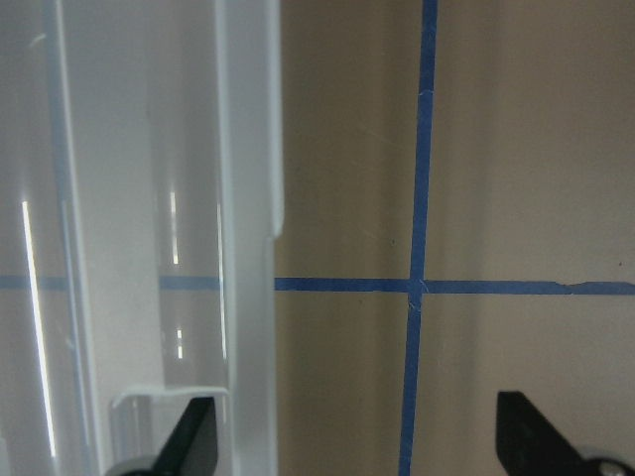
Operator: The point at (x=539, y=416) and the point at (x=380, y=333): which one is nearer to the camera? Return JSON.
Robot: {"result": "point at (x=539, y=416)"}
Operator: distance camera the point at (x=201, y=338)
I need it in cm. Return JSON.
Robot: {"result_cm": 34.1}
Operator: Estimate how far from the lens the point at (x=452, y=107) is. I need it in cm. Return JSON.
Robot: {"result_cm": 31.2}
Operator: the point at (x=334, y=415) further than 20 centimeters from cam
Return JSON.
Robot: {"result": true}
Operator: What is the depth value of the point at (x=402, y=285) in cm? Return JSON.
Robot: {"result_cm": 33.5}
